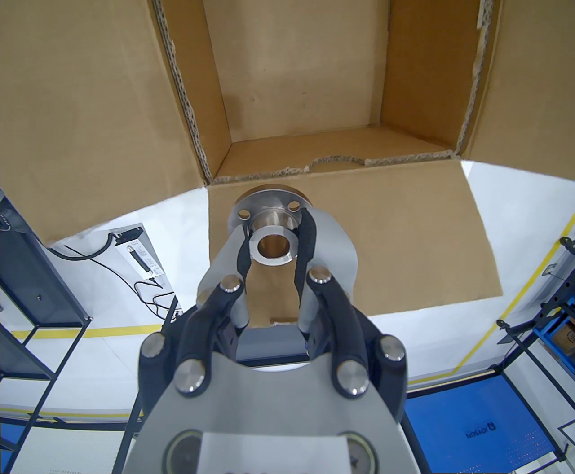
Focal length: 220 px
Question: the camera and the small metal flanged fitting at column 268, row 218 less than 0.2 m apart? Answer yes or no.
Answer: Yes

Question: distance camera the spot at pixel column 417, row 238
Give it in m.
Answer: Approx. 0.159 m

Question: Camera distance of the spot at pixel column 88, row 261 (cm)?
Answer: Approx. 110.0 cm

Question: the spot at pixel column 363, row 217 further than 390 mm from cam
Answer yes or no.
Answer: No

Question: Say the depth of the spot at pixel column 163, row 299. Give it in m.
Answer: Approx. 1.310 m

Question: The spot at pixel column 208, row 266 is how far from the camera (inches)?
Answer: Approx. 17.7 in

